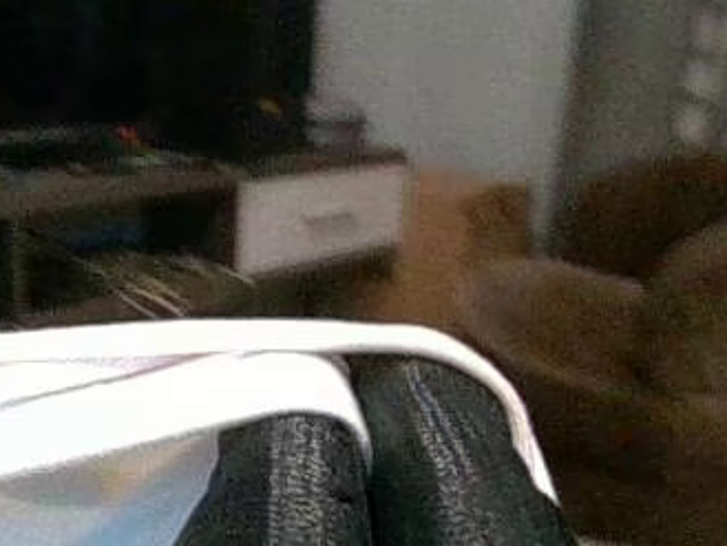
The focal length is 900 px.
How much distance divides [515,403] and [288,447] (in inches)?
1.18

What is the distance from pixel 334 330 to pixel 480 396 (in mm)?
20

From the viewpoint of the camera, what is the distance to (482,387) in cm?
8.6

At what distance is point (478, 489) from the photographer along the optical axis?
0.226ft

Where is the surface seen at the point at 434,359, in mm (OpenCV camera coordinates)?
(7, 9, 92)

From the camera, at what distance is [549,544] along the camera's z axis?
0.065 m

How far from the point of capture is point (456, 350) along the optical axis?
0.306 feet

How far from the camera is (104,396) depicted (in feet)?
0.308

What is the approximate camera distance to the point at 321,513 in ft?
0.218

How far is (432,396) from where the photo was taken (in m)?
0.082

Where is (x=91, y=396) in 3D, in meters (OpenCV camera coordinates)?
(-0.030, 0.014, 0.095)

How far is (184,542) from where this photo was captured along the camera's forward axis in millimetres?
68

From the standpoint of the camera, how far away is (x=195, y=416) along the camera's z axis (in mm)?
92

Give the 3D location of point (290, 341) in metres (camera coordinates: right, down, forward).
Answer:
(-0.008, 0.007, 0.097)
